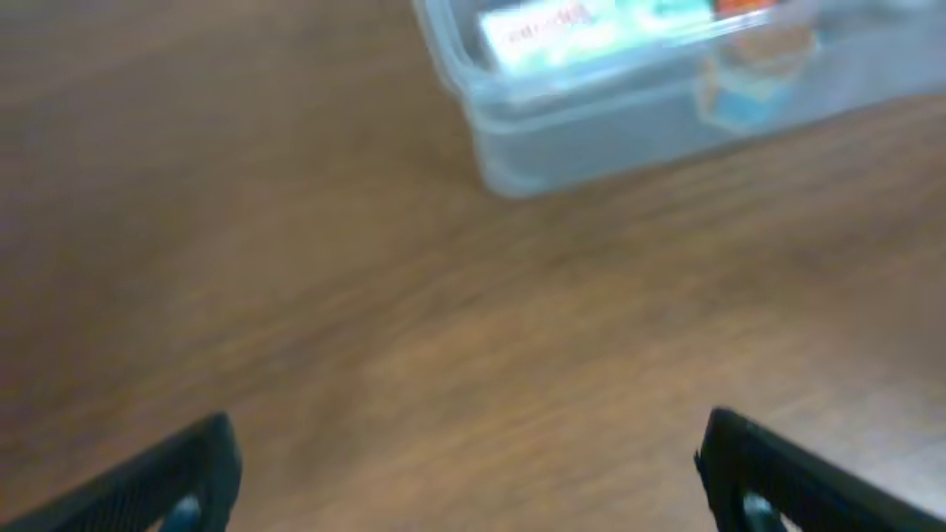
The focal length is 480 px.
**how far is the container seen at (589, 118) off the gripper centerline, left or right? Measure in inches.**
right 2.0

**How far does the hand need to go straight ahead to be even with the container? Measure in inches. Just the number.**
5.8

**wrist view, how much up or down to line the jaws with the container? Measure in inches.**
up 1.5

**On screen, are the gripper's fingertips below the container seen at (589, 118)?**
yes

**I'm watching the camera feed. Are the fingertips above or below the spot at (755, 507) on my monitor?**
above

